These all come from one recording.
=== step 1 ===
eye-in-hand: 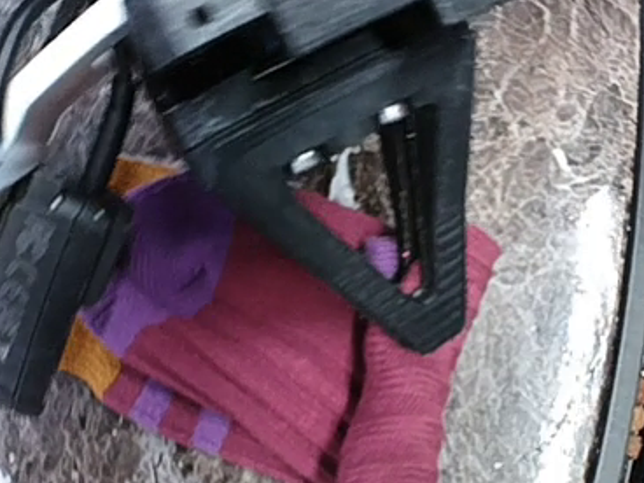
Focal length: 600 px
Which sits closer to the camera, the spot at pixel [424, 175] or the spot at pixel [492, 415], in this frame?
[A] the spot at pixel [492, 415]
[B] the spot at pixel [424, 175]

B

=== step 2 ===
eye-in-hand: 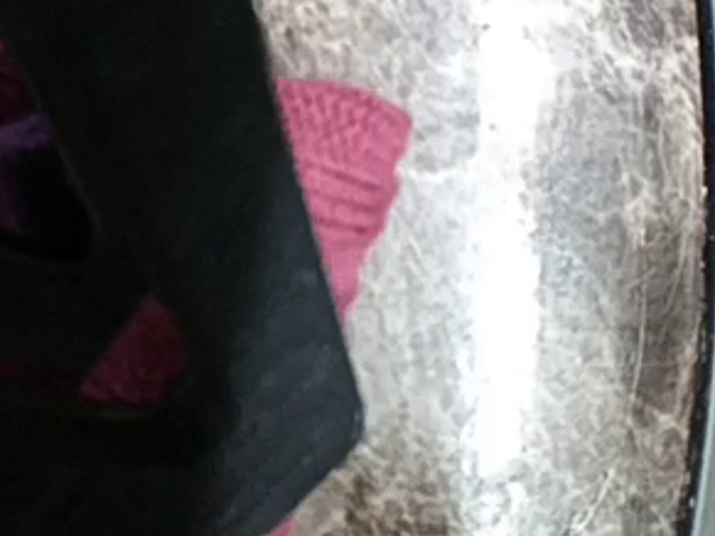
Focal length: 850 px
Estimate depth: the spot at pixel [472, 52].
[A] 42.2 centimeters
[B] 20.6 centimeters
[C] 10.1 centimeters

C

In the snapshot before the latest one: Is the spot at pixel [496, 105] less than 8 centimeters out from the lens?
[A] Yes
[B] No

B

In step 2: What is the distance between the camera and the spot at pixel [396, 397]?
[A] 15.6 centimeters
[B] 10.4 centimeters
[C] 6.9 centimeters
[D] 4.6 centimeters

B

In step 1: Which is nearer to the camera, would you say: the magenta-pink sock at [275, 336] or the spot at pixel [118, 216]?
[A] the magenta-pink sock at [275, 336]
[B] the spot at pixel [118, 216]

B

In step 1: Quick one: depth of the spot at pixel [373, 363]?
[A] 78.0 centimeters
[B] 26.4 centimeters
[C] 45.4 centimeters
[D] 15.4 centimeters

D

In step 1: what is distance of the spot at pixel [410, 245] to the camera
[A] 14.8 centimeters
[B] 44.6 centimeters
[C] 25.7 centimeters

A

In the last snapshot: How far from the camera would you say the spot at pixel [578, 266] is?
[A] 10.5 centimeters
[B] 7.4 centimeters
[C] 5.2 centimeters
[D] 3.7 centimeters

A

